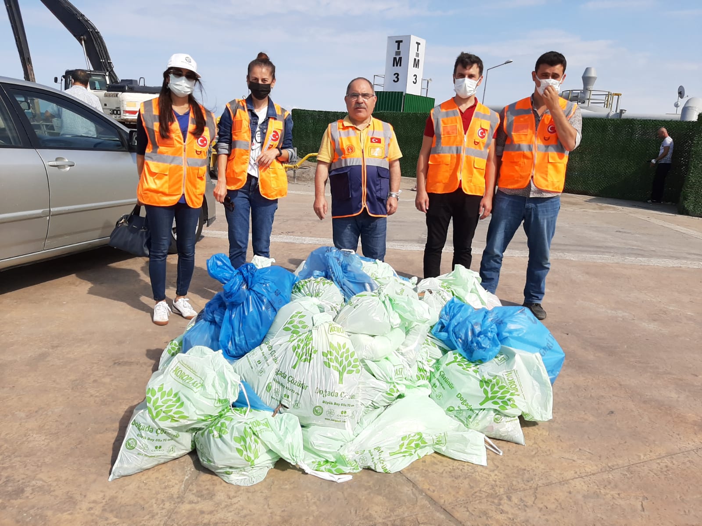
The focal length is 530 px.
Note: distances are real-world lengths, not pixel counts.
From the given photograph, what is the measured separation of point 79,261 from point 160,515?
3.95 metres

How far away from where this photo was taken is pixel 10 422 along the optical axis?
99.5 inches

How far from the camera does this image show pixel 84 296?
430 cm

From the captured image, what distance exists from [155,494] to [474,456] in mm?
1380

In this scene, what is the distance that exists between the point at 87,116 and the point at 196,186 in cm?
166

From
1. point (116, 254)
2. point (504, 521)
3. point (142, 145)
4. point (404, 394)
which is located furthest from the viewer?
point (116, 254)

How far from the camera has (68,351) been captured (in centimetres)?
331

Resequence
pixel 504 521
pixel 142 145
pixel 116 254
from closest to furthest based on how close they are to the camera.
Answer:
pixel 504 521 → pixel 142 145 → pixel 116 254

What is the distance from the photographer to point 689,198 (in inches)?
464

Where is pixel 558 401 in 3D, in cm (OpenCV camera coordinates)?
(119, 79, 301)

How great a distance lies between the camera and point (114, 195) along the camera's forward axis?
4668 mm

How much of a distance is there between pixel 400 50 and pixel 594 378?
21.3m

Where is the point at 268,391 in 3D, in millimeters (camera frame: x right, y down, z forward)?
(-382, 595, 2430)

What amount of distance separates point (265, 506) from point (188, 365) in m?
0.67

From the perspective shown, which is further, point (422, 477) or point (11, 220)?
point (11, 220)

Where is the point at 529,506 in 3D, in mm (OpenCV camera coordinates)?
(722, 985, 2131)

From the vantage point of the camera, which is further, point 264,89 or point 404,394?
point 264,89

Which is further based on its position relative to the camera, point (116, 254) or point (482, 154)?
point (116, 254)

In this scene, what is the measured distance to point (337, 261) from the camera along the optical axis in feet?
11.2

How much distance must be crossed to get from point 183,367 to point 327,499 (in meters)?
0.83

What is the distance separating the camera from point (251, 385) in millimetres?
2490

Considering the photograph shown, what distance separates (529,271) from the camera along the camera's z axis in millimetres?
4336

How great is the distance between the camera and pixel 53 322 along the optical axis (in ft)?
12.3
